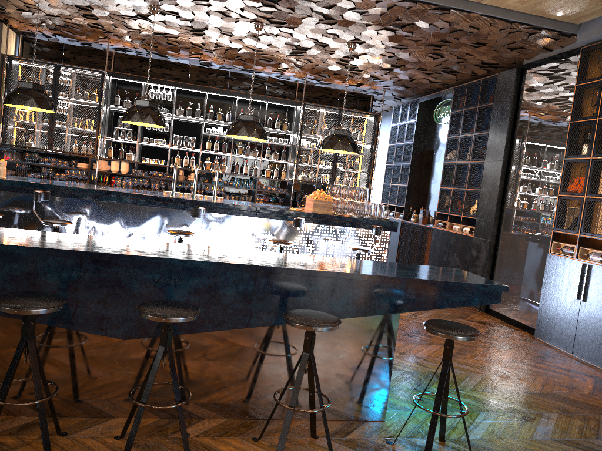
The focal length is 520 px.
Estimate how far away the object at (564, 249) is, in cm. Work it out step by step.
Edges: (551, 246), (575, 251)
Physical span ≈ 28.2 cm
Span in the image = √((575 − 551)² + (251 − 246)²) = 25 px
Distance = focal length × physical span / span in the image = 520 × 28.2 / 25 = 586.6 cm
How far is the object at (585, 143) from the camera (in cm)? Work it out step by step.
Edges: (588, 131), (584, 155)
Physical span ≈ 28.4 cm
Span in the image = √((588 − 584)² + (155 − 131)²) = 24 px
Distance = focal length × physical span / span in the image = 520 × 28.4 / 24 = 615.3 cm
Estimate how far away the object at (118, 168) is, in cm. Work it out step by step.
Edges: (110, 167), (129, 167)
Physical span ≈ 33.4 cm
Span in the image = 129 − 110 = 19 px
Distance = focal length × physical span / span in the image = 520 × 33.4 / 19 = 914.1 cm
